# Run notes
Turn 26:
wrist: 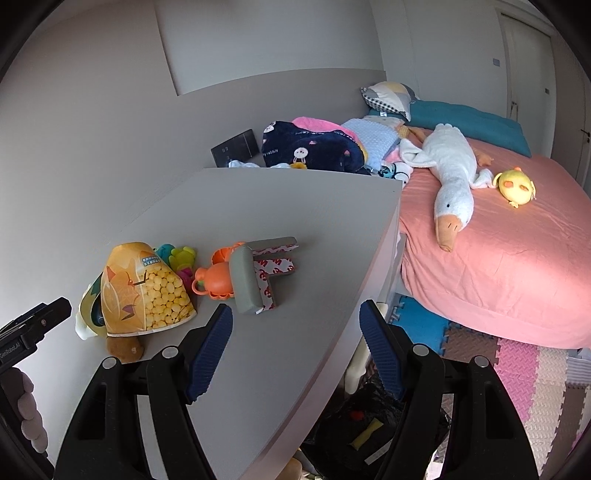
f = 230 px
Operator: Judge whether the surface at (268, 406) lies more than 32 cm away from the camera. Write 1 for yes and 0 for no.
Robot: 0
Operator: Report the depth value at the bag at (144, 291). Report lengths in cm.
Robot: 17.1
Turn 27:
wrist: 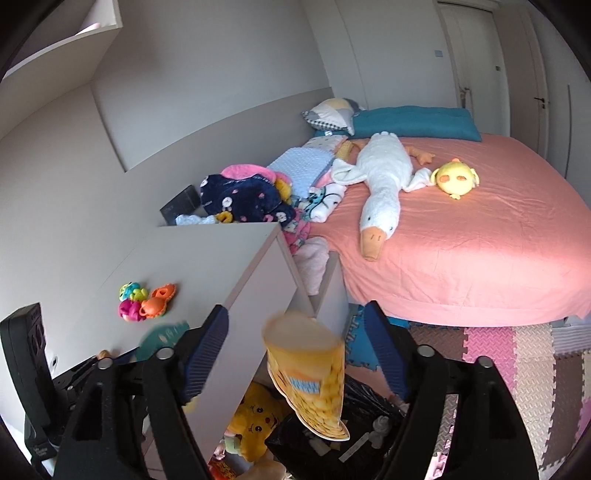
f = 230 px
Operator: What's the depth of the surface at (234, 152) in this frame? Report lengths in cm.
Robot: 97.7
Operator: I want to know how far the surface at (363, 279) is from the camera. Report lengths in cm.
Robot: 81.9
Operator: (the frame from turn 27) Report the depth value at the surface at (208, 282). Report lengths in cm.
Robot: 35.8
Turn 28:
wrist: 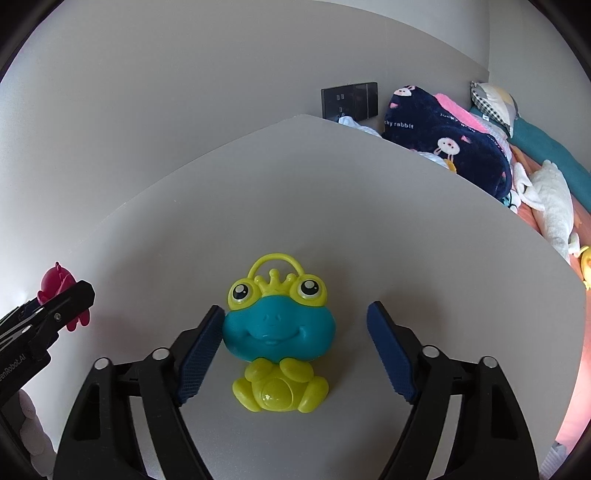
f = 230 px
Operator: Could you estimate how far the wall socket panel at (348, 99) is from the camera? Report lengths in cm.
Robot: 36.6
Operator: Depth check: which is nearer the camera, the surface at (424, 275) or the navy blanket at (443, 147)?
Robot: surface at (424, 275)
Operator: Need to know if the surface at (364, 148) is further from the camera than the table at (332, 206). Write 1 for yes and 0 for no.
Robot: 1
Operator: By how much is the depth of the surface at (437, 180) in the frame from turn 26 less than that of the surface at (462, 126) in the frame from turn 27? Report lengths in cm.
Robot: 40.5
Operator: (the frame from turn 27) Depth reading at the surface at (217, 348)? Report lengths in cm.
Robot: 9.7
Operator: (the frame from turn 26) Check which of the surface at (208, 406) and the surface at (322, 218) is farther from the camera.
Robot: surface at (322, 218)
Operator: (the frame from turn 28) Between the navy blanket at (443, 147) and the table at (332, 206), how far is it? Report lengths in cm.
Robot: 31.0
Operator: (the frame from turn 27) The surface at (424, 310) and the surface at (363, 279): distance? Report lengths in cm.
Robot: 30.4
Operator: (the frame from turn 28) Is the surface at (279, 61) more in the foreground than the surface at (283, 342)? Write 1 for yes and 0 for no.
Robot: 0
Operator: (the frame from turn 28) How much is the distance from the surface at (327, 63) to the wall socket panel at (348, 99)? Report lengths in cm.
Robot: 9.3
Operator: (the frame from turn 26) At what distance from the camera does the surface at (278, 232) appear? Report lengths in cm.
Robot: 27.3
